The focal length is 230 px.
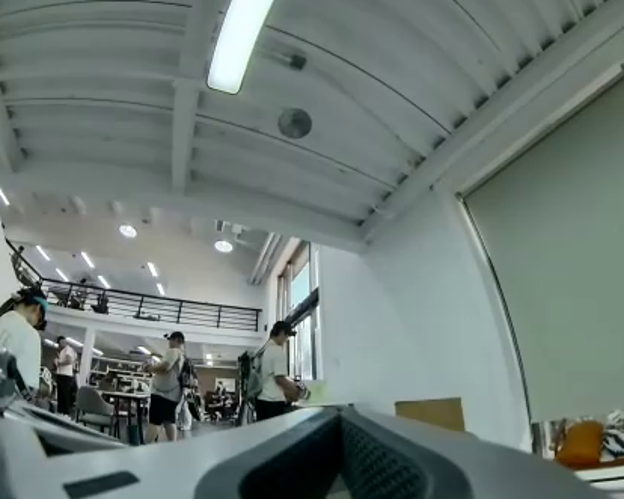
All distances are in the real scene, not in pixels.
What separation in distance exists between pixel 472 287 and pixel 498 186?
0.865 meters

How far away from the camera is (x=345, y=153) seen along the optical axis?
188.4cm

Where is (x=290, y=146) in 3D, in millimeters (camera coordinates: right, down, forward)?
(-180, -811, 1807)

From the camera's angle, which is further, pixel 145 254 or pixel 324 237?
pixel 145 254

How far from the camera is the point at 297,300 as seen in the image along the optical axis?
16.630ft

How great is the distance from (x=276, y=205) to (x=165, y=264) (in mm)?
5139

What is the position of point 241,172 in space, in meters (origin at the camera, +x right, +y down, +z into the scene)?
(-0.617, -0.686, 2.026)

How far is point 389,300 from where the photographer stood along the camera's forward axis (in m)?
1.988

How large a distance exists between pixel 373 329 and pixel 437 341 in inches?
30.39

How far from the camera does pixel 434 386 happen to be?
1.274 metres

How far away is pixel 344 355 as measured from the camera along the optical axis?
2.419 m

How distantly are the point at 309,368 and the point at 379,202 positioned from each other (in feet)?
10.003

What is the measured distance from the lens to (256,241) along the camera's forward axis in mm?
6237

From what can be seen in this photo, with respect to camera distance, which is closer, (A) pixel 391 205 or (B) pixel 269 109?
(B) pixel 269 109

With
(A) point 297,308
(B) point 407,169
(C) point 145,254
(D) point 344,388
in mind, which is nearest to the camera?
(B) point 407,169

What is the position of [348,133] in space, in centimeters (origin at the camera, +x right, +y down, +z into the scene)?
(26.5, -91.1, 173.5)

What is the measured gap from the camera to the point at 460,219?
5.104ft

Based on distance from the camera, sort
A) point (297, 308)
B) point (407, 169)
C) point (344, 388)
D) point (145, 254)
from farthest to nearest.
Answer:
point (145, 254), point (297, 308), point (344, 388), point (407, 169)

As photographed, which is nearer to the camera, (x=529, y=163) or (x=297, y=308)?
(x=529, y=163)

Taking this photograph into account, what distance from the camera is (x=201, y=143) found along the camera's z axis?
1.741 meters

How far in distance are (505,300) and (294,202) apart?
2.030 meters

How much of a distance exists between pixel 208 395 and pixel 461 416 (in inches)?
242.60

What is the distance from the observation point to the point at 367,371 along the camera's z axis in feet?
6.502
